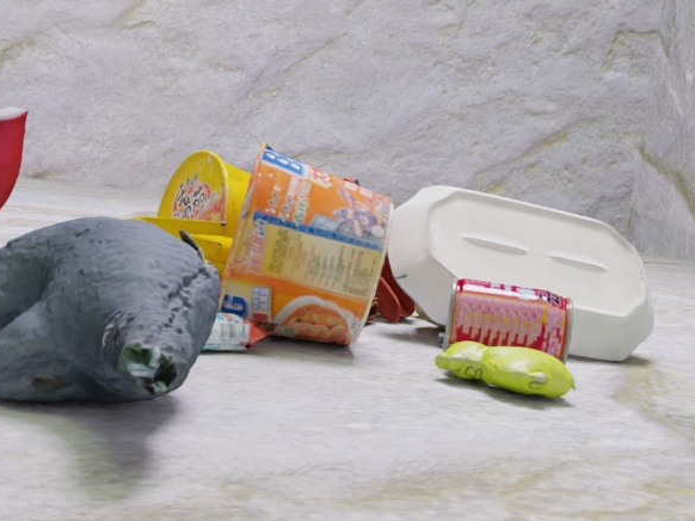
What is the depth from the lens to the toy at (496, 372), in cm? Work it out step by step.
Edges: (437, 354), (574, 385)
Actual size across the line of sight ≈ 9.9 cm
Size in pixels = √((574 − 437)² + (385 − 354)²) = 140 px
Focal length ≈ 1100 px
Depth = focal length × actual size / size in pixels = 1100 × 9.9 / 140 = 77.8 cm
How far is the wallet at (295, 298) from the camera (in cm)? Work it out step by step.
Edges: (222, 293), (367, 317)
Actual size across the line of sight ≈ 13.2 cm
Size in pixels = √((367 − 222)² + (317 − 293)²) = 147 px
Depth = focal length × actual size / size in pixels = 1100 × 13.2 / 147 = 98.8 cm
